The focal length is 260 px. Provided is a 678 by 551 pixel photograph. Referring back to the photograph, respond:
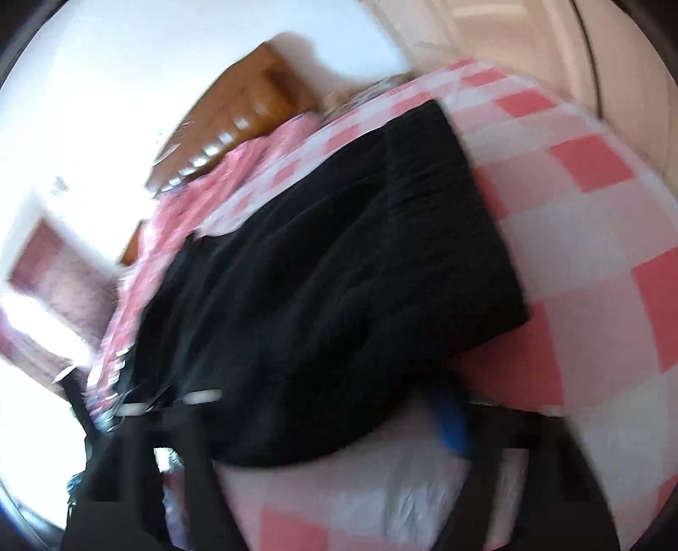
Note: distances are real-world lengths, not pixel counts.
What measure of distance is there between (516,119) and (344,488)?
29.3cm

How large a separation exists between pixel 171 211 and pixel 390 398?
1.71 m

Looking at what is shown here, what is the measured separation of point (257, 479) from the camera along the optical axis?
0.13m

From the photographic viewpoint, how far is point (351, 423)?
115 mm

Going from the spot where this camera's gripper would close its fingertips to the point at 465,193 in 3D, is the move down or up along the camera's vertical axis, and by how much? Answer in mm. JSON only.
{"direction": "up", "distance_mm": 81}

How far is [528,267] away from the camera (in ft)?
0.35

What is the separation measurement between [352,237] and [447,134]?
0.328 feet

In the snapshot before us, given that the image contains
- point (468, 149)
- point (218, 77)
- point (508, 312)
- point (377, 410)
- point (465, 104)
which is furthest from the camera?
point (218, 77)

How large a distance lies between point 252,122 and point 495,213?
1705 mm

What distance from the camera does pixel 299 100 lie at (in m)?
1.32

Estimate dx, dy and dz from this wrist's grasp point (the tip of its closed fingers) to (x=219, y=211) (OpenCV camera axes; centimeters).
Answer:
(-28.3, -20.1, 42.6)

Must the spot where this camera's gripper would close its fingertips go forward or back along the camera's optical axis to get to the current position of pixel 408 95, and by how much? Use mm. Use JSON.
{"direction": "forward", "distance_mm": 169}

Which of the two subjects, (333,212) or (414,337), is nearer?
(414,337)

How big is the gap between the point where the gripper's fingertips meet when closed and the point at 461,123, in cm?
22.8

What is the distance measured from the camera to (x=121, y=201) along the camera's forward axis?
82.67 inches

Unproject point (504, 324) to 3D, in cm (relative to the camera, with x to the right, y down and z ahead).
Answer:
(6.4, 1.6, 8.6)

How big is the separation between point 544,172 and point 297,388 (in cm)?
20.2

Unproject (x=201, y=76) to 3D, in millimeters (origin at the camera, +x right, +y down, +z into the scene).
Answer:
(-950, -1416, 1193)

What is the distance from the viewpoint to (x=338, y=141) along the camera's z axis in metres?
0.33

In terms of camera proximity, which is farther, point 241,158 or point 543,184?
point 241,158

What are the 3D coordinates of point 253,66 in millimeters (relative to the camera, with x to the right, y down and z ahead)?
(-521, -1296, 1111)

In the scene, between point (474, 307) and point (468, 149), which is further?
point (468, 149)

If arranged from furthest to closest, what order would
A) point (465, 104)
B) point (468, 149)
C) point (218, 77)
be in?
1. point (218, 77)
2. point (465, 104)
3. point (468, 149)

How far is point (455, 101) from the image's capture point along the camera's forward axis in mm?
223

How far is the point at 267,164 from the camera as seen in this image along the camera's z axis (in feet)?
3.37

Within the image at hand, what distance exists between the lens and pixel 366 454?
4.29 inches

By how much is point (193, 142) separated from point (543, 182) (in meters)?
2.09
